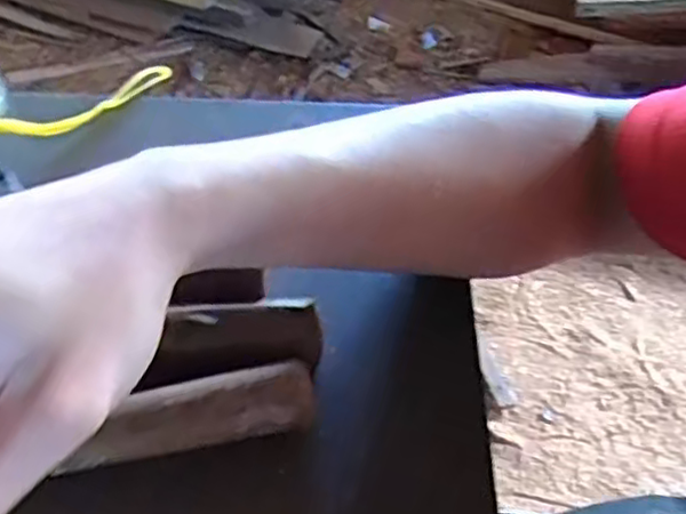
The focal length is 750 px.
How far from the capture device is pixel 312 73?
1691mm

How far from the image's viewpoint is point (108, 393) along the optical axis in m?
0.210

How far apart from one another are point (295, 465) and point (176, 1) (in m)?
1.571

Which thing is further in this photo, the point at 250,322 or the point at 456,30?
the point at 456,30

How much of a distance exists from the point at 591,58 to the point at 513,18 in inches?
9.09

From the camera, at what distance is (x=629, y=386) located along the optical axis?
1181 millimetres

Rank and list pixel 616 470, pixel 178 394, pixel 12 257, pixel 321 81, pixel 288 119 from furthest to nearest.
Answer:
pixel 321 81 > pixel 616 470 > pixel 288 119 > pixel 178 394 > pixel 12 257

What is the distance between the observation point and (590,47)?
163.6cm

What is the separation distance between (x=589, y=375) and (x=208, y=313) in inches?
39.11

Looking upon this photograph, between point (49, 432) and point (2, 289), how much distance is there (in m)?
0.039

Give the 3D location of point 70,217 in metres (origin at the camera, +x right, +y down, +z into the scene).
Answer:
(-0.079, -0.012, 0.219)

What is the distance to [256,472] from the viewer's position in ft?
1.034

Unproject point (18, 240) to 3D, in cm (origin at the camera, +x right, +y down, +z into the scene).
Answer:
(-8.8, -0.5, 20.6)

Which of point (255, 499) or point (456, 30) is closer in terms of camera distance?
point (255, 499)

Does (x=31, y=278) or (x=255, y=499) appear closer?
(x=31, y=278)

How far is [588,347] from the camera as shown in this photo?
4.039 feet

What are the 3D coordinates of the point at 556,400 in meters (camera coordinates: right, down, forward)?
(0.330, 0.221, 1.175)

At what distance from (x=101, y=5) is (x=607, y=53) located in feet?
3.796

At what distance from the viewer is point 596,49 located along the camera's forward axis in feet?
5.294

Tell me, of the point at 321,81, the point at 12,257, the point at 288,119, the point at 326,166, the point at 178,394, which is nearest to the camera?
the point at 12,257

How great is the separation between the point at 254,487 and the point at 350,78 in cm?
147.4

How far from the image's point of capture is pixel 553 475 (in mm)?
1098

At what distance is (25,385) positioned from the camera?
0.654 ft
